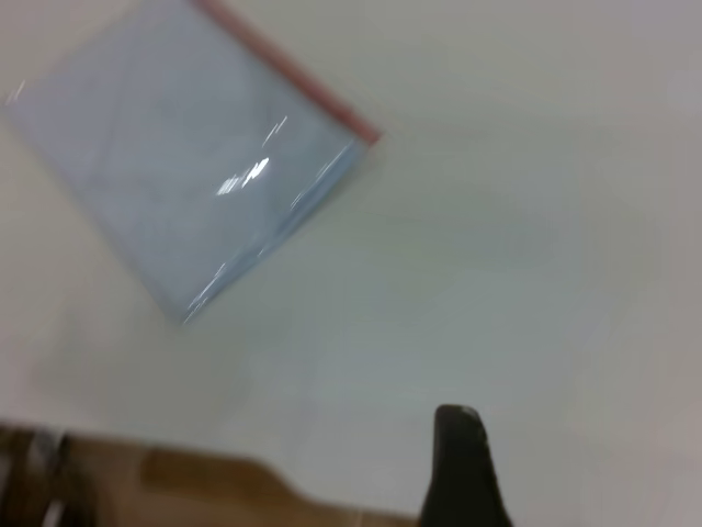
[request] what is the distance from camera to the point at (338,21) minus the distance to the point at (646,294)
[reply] 13.4 cm
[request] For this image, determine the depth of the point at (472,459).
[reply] 10.2 cm
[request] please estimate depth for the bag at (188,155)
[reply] 60.9 cm
